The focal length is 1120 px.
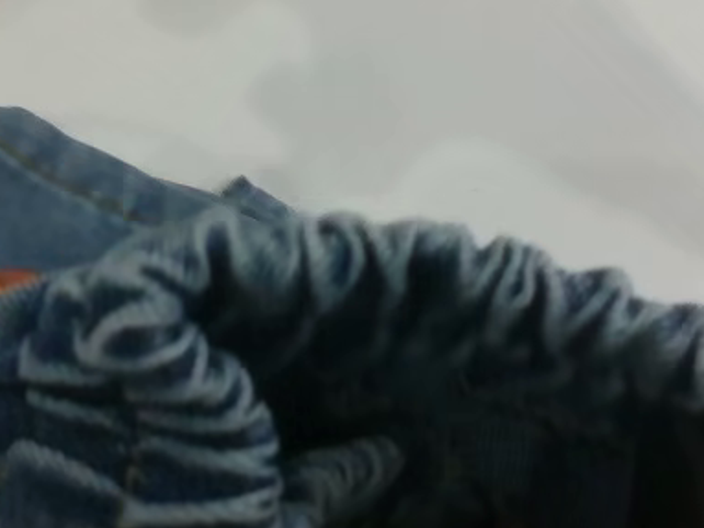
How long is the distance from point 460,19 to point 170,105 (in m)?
0.112

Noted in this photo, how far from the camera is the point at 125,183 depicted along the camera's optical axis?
12.99 inches

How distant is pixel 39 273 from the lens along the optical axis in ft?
1.019

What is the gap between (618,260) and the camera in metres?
0.363

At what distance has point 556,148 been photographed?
38.1 cm

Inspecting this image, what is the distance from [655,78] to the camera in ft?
1.327

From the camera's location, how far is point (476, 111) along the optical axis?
1.251 ft

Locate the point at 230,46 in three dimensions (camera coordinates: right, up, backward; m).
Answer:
(-0.040, 0.073, -0.373)

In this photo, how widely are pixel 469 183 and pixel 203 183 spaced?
87 mm

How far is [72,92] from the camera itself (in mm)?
350

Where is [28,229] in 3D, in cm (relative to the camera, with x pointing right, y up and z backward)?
(-9.2, 1.0, -31.7)

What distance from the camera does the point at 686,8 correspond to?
425 mm

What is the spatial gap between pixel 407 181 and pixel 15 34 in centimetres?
13.4

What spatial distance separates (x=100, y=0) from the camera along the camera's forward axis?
371mm

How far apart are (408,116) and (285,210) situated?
2.32 inches

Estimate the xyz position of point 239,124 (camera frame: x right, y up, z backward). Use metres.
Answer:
(-0.036, 0.045, -0.358)

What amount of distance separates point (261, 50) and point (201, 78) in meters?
0.024

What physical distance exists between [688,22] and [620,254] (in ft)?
0.363
